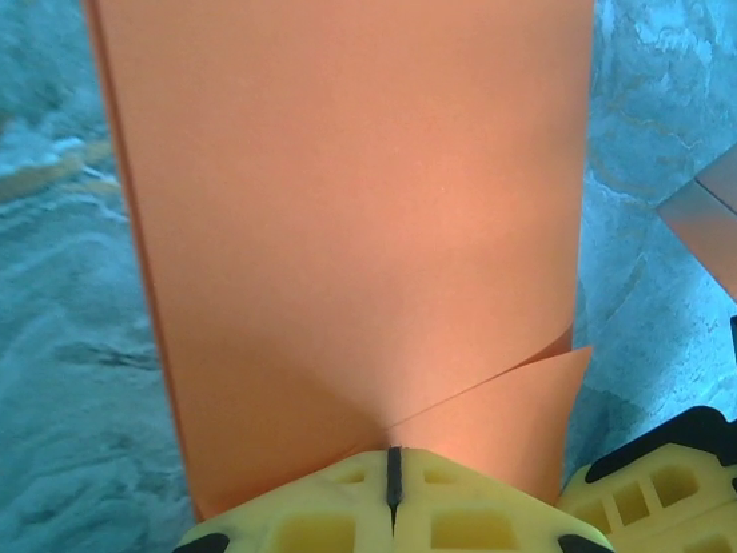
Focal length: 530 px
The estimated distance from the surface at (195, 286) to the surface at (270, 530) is 1.2 inches.
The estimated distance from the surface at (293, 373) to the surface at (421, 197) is 1.4 inches.
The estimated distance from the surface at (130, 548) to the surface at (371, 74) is 2.8 inches.
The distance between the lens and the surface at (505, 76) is 3.8 inches.
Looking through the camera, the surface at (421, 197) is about 3.5 inches away.
